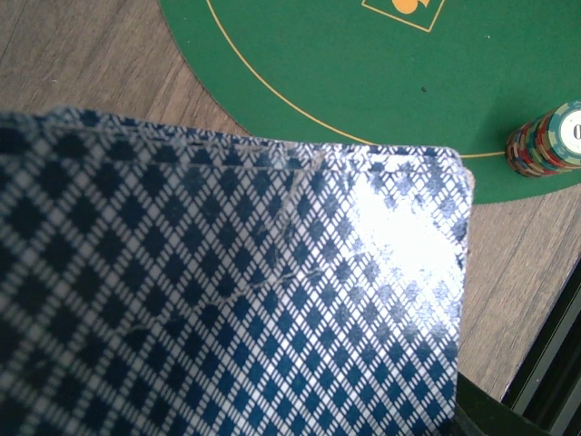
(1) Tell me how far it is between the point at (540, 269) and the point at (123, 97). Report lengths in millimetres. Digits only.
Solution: 345
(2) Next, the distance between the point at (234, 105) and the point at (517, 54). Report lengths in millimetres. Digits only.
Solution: 213
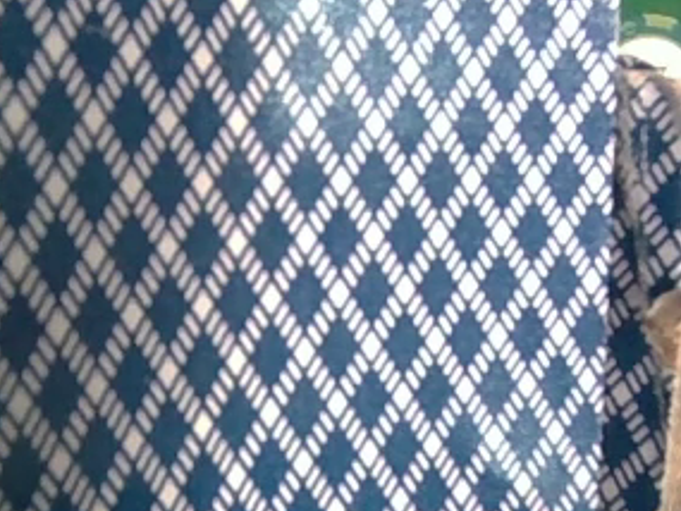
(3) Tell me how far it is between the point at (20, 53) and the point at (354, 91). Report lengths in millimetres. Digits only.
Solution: 18
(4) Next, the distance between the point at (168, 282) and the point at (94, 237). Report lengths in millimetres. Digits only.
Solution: 5
